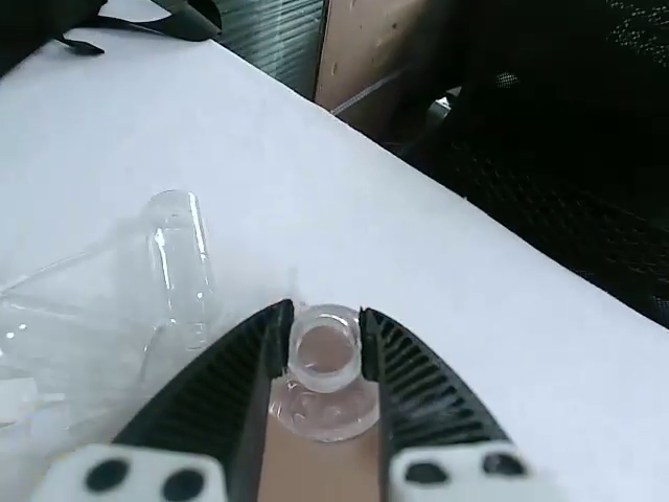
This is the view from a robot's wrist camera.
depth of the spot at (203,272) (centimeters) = 32.4
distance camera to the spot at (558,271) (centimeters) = 38.4
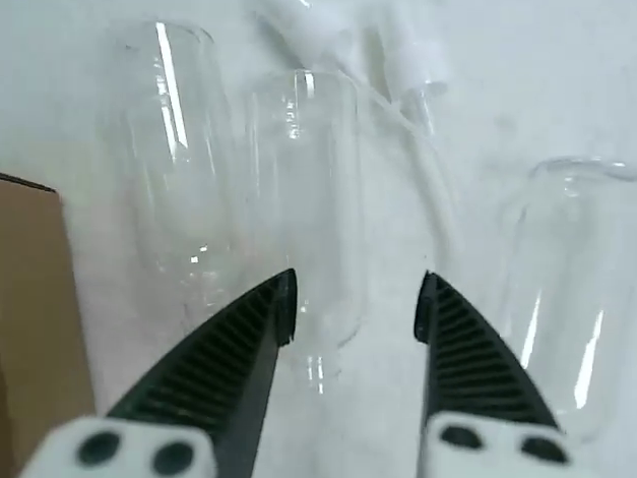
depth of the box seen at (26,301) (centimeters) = 16.4
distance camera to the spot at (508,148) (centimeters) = 19.1
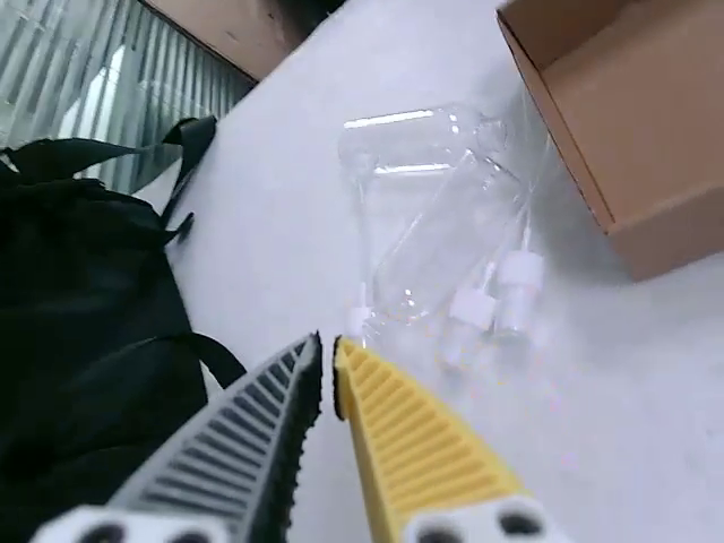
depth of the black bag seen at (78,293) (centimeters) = 42.9
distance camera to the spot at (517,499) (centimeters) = 8.2
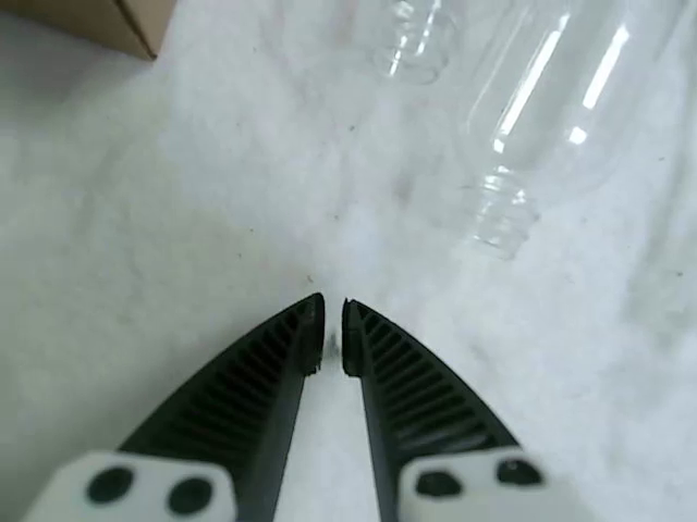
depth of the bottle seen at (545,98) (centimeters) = 15.2
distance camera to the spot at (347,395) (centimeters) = 14.2
